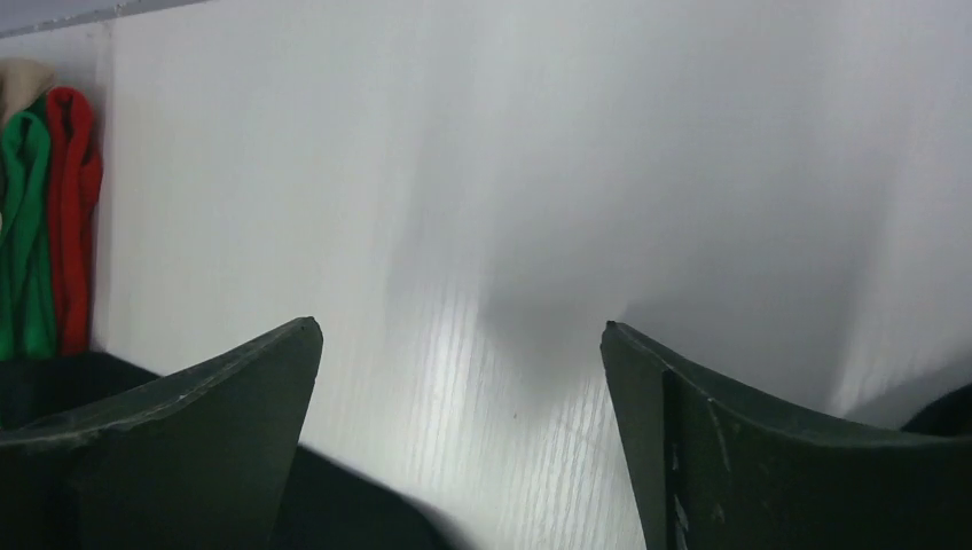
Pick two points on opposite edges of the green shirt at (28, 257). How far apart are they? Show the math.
Actual size ≈ 15.3 cm
Endpoints: (28, 110), (28, 356)
Size in the image = 356 - 110 = 246 px
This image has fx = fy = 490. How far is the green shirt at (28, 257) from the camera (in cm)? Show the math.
Distance = focal length × actual size / size in the image = 490 × 15.3 / 246 = 30.5 cm
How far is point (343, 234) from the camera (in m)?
0.215
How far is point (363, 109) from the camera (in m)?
0.211
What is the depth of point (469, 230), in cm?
18.3
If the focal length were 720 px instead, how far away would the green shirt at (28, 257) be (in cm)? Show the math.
Distance = focal length × actual size / size in the image = 720 × 15.3 / 246 = 44.8 cm
